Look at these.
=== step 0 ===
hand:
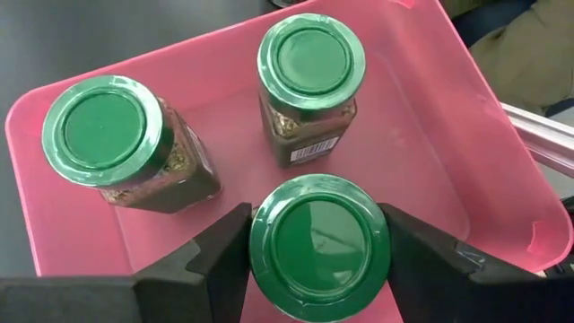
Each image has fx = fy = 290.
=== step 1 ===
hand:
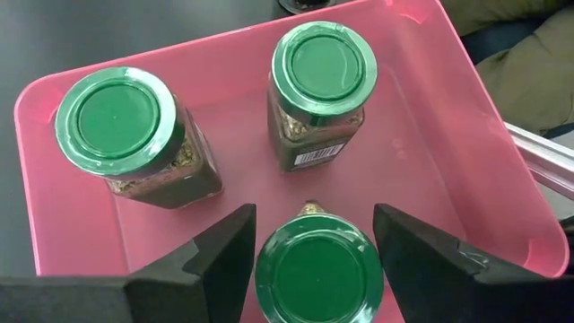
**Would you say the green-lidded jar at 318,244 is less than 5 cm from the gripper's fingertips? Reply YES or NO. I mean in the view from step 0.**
YES

